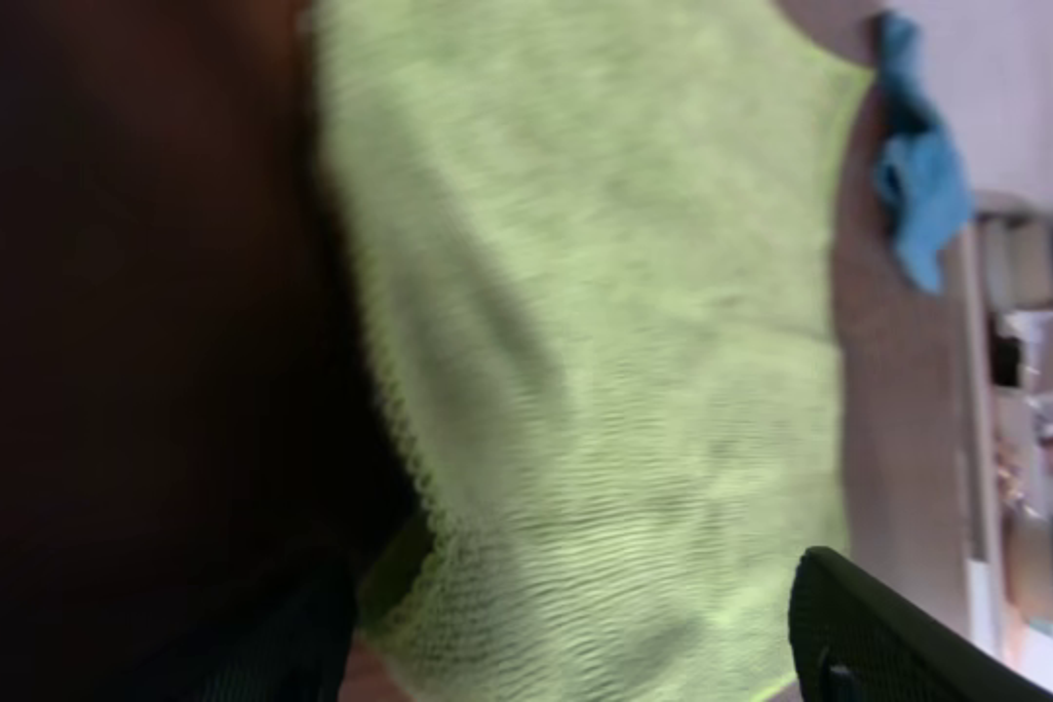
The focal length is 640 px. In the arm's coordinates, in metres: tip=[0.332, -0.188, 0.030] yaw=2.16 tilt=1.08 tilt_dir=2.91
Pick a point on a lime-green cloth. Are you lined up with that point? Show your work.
Lime-green cloth: at (585, 147)
Spot straight below the gripper: (420, 557)
Gap right in the picture ~ 0.049 m
Gap up in the picture ~ 0.100 m
Picture right, in the arm's axes = (cos(yaw), sin(yaw)) = (cos(2.16), sin(2.16)) = (-0.556, 0.831)
Picture up, in the arm's axes = (-sin(yaw), cos(yaw)) = (-0.831, -0.556)
Move = gap right * picture right + gap up * picture up = 0.049 * (-0.556, 0.831) + 0.100 * (-0.831, -0.556) = (-0.110, -0.015) m
Goal = tip + move = (0.332, -0.188) + (-0.110, -0.015) = (0.222, -0.203) m
Length of the move = sqrt((-0.110)**2 + (-0.015)**2) = 0.111 m
Lined up (within 0.02 m)? 0.111 >= 0.02, so no
